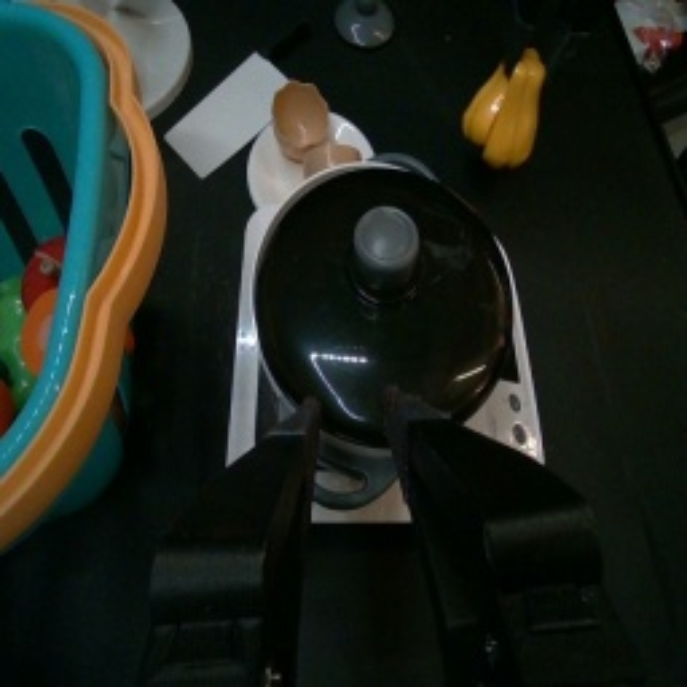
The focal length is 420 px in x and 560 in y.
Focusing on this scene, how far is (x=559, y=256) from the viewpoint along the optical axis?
315mm

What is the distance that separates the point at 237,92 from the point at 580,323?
30.2 cm

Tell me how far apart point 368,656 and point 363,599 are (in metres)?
0.021

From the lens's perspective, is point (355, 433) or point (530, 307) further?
point (530, 307)

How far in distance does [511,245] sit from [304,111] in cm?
17.2

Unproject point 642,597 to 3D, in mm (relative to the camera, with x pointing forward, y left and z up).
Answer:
(238, -170, -107)

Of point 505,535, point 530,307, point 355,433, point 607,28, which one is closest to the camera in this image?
point 505,535

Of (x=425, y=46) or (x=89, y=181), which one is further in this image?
(x=425, y=46)

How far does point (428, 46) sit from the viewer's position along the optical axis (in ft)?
1.259

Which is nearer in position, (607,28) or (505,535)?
(505,535)

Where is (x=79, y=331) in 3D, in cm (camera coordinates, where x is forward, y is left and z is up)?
(13.4, 8.5, 0.4)

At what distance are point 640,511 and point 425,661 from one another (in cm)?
15.0

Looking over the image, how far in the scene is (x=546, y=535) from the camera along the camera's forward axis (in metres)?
0.072

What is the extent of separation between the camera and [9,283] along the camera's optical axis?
243 mm

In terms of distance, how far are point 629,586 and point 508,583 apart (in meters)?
0.228

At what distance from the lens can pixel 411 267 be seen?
16.0 cm

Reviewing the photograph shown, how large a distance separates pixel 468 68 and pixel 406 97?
67 millimetres

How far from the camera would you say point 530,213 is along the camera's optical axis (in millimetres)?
327

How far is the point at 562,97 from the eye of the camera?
1.226ft

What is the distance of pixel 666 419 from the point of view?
0.275 metres

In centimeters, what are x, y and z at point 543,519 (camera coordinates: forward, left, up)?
(7.3, -3.5, -2.3)

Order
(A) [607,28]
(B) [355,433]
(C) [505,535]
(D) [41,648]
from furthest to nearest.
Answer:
(A) [607,28] > (D) [41,648] > (B) [355,433] > (C) [505,535]

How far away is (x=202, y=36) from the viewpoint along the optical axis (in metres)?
0.372
